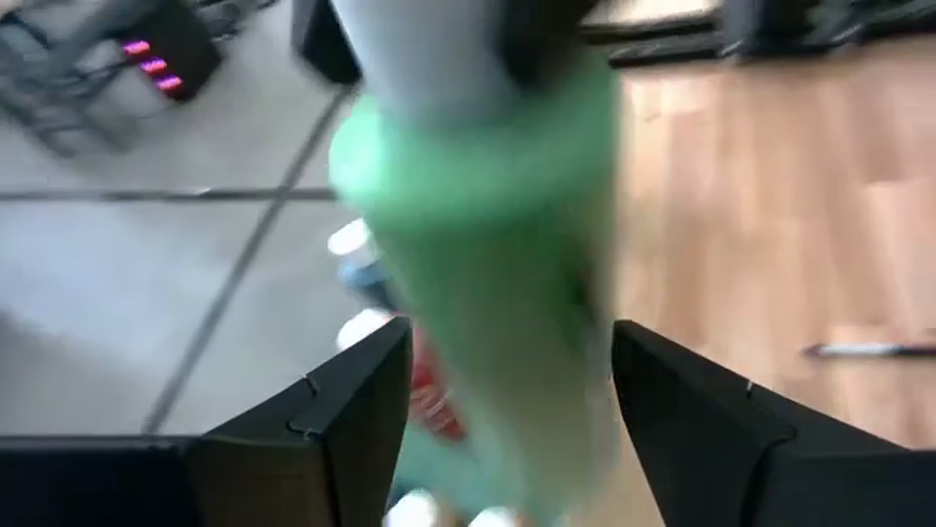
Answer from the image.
If two balls were rolled at equal speed straight from the camera, one to the white cap near [348, 242] and one to the green bottle near [483, 196], which object would be hit later, the green bottle near [483, 196] or the white cap near [348, 242]?
A: the green bottle B: the white cap
B

Is `depth(the green bottle near [483, 196]) - depth(the white cap near [348, 242])` negative or positive?
A: negative B: positive
A

